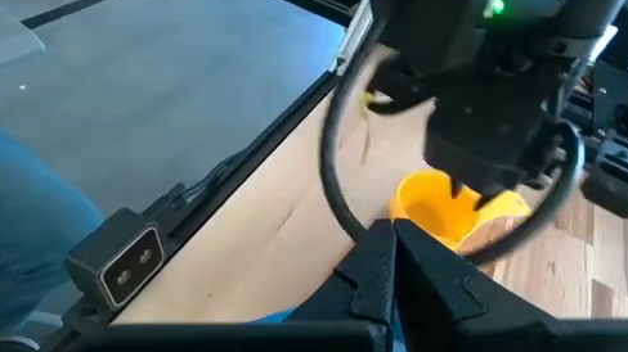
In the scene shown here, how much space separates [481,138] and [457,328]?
162 mm

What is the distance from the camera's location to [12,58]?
0.700 m

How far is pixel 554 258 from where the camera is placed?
37.0 centimetres

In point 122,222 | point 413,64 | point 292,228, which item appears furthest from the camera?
point 292,228

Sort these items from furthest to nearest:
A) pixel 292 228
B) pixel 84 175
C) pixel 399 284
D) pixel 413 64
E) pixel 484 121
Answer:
pixel 84 175
pixel 292 228
pixel 484 121
pixel 413 64
pixel 399 284

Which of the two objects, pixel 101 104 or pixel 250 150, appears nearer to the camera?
pixel 250 150

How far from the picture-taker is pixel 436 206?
37.2 centimetres

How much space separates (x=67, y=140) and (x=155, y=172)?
30.4cm

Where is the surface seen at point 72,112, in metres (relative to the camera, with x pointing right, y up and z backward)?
(-0.803, 0.215, -1.485)

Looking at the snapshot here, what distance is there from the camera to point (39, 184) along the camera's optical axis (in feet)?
2.322

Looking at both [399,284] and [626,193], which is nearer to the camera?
[399,284]

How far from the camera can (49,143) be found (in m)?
1.386

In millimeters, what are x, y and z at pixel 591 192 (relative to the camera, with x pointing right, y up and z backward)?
(159, -9, -225)

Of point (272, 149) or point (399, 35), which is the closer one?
point (399, 35)

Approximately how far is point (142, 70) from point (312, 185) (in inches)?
59.60

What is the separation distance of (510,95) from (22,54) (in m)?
0.773

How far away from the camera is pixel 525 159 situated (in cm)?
20.8

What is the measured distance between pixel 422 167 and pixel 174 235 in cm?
24.1

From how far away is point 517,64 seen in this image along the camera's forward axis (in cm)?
20.8

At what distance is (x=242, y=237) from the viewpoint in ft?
1.116

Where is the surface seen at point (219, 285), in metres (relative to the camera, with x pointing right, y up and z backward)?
(-0.067, -0.079, -0.311)

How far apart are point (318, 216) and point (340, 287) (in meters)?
0.295

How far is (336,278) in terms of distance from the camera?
0.241 feet
